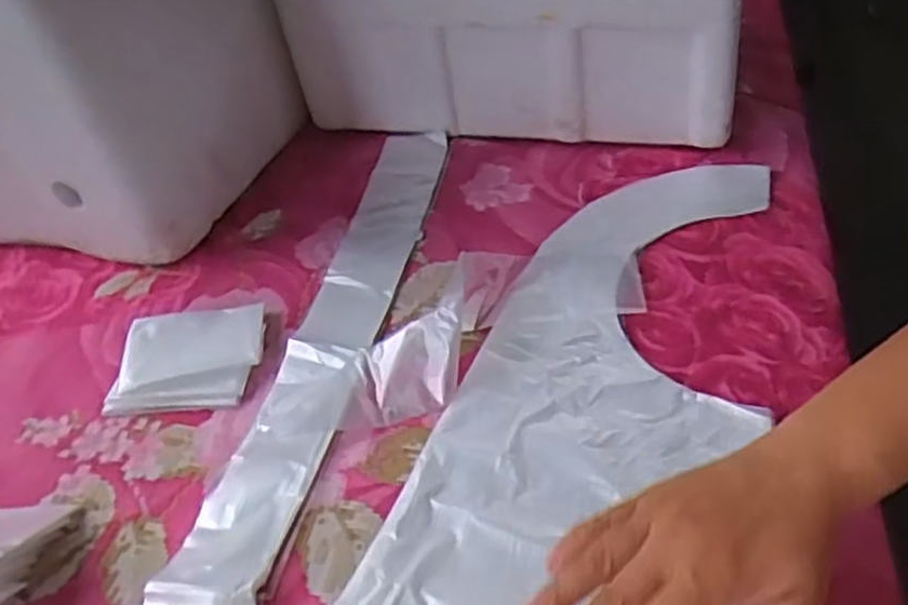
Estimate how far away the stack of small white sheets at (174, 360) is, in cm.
50.0
